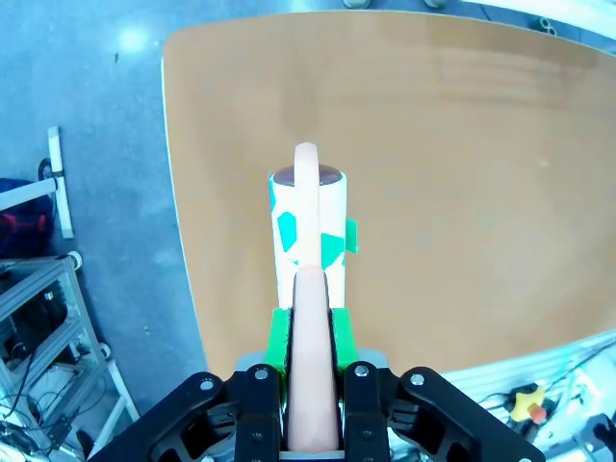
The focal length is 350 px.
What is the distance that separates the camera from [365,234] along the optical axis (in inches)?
19.60

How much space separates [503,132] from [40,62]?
5.649ft

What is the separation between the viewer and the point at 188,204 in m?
0.485

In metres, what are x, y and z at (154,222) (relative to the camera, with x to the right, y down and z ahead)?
(-0.610, -0.053, 1.301)

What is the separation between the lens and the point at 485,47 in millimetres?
416

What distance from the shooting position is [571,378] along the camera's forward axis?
0.700m

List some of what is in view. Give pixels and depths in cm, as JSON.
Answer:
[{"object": "roller", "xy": [308, 218], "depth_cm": 14.6}]

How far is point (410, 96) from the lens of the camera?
44.1cm

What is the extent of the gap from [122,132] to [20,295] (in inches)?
29.09

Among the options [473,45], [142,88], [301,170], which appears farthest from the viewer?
[142,88]

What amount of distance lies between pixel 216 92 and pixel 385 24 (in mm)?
253

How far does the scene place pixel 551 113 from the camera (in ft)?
1.449

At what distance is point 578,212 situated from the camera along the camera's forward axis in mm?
488

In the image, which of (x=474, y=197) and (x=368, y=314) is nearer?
(x=474, y=197)

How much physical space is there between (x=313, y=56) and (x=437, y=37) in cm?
18.1

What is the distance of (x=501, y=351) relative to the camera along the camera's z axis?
0.565 m

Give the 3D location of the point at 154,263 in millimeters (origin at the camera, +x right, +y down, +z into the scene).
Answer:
(-634, 112, 1350)

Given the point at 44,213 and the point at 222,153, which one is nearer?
the point at 222,153
